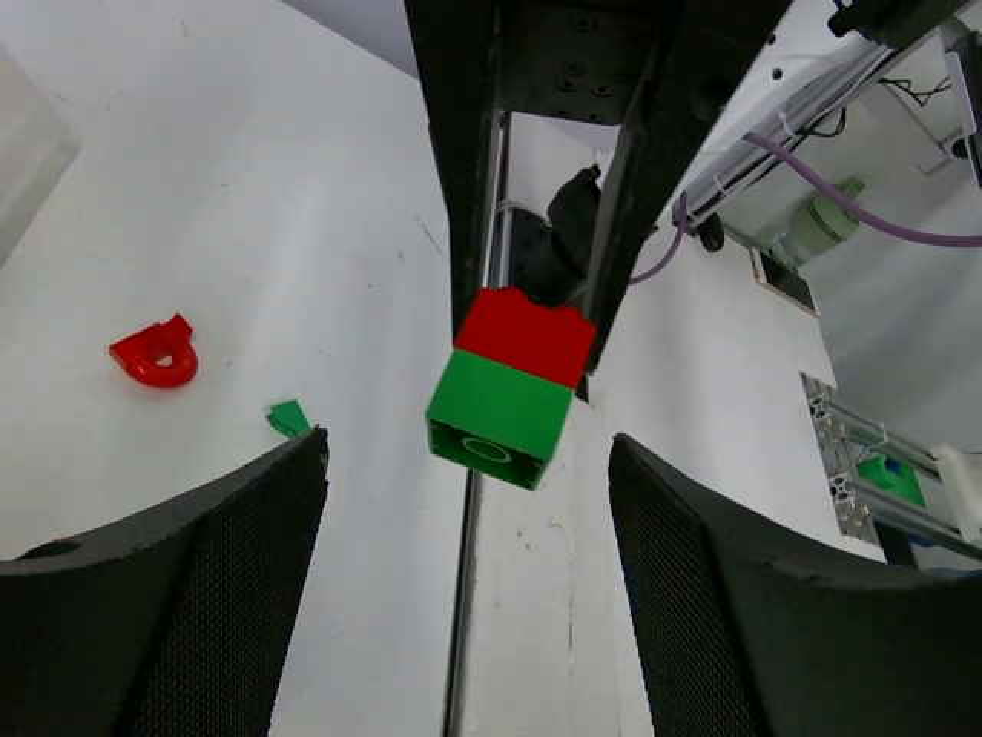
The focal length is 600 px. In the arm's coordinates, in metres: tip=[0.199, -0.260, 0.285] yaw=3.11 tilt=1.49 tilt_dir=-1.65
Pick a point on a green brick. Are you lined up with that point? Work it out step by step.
Green brick: at (496, 418)
Spot straight below the gripper: (465, 443)
Gap right in the image ≈ 0.002 m
Gap up in the image ≈ 0.002 m
Image right, in the arm's axes = (cos(yaw), sin(yaw)) = (cos(3.11), sin(3.11)) = (-1.000, 0.032)
Image up, in the arm's axes = (-sin(yaw), cos(yaw)) = (-0.032, -1.000)
Move = gap right × image right + gap up × image up = 0.002 × (-1.000, 0.032) + 0.002 × (-0.032, -1.000) = (-0.002, -0.002) m
Target = tip + move = (0.199, -0.260) + (-0.002, -0.002) = (0.197, -0.262) m
Distance to move = √((-0.002)² + (-0.002)²) = 0.003 m
Lined up (within 0.02 m)? 0.003 < 0.02, so yes
